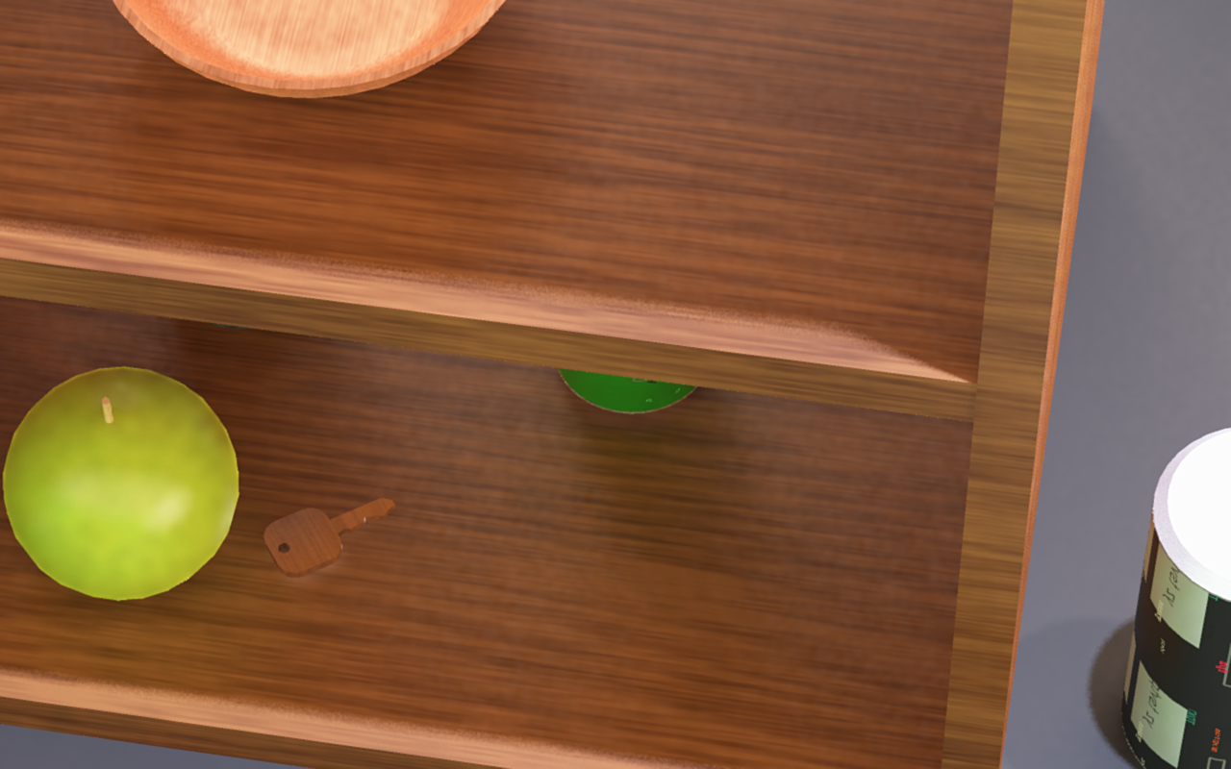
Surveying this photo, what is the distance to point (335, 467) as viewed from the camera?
1.38 m

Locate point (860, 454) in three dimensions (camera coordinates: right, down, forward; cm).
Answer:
(8.1, 2.3, 138.0)

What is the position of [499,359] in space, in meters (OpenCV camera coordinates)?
(-0.032, -0.007, 1.136)

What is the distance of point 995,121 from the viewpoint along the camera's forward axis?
1.16 meters

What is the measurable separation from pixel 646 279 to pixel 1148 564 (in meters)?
0.21

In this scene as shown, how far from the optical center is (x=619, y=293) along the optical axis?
44.40 inches

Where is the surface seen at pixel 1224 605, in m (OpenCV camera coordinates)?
(0.180, 0.065, 1.226)

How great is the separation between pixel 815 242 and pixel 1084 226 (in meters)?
0.34

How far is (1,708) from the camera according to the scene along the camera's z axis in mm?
1335

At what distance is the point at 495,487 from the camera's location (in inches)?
54.11

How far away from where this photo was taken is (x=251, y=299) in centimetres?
113.4

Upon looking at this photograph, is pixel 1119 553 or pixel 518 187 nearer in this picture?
pixel 518 187

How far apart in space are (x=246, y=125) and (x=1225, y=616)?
324 mm

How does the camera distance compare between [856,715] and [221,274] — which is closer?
[221,274]

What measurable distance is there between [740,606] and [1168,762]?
0.15 metres

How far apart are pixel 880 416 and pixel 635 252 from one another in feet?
0.89

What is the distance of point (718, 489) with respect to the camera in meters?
1.37

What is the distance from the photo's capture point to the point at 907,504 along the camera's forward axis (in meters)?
1.37

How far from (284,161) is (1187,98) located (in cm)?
45.1

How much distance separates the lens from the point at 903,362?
1112mm
